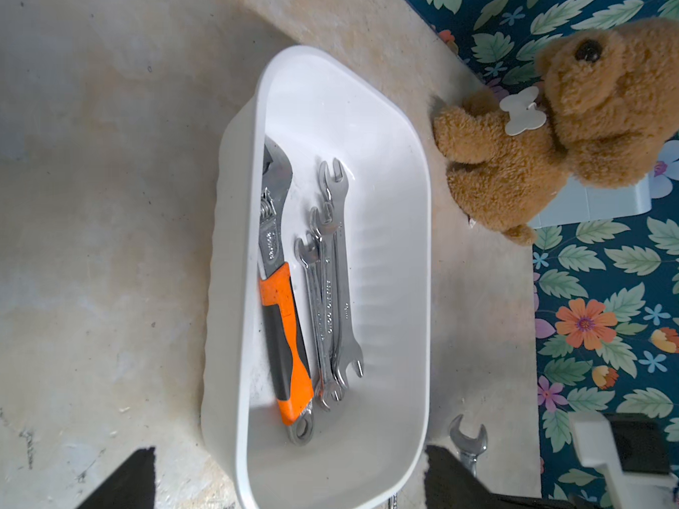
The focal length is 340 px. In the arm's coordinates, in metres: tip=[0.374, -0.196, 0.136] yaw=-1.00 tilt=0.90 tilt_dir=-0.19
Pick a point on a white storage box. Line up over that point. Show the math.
White storage box: at (307, 488)
Going straight down, the gripper lands at: (159, 393)
Error right in the picture ≈ 0.078 m
Error up in the picture ≈ -0.056 m
Picture right, in the arm's axes = (cos(yaw), sin(yaw)) = (cos(-1.00), sin(-1.00)) = (0.540, -0.841)
Picture up, in the arm's axes = (-sin(yaw), cos(yaw)) = (0.841, 0.540)
Move = error right × picture right + error up × picture up = 0.078 × (0.540, -0.841) + (-0.056) × (0.841, 0.540) = (-0.005, -0.096) m
New position = tip + move = (0.374, -0.196) + (-0.005, -0.096) = (0.369, -0.292) m
Length of the move = √((-0.005)² + (-0.096)²) = 0.096 m
Lined up already (within 0.02 m)? 0.096 ≥ 0.02, so no
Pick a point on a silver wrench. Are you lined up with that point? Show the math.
Silver wrench: at (334, 183)
Going straight down, the gripper lands at: (159, 393)
Error right in the picture ≈ 0.122 m
Error up in the picture ≈ 0.139 m
Picture right, in the arm's axes = (cos(yaw), sin(yaw)) = (cos(-1.00), sin(-1.00)) = (0.540, -0.841)
Picture up, in the arm's axes = (-sin(yaw), cos(yaw)) = (0.841, 0.540)
Move = error right × picture right + error up × picture up = 0.122 × (0.540, -0.841) + 0.139 × (0.841, 0.540) = (0.183, -0.028) m
New position = tip + move = (0.374, -0.196) + (0.183, -0.028) = (0.557, -0.224) m
Length of the move = √(0.183² + (-0.028)²) = 0.185 m
Lined up (within 0.02 m)? 0.185 ≥ 0.02, so no
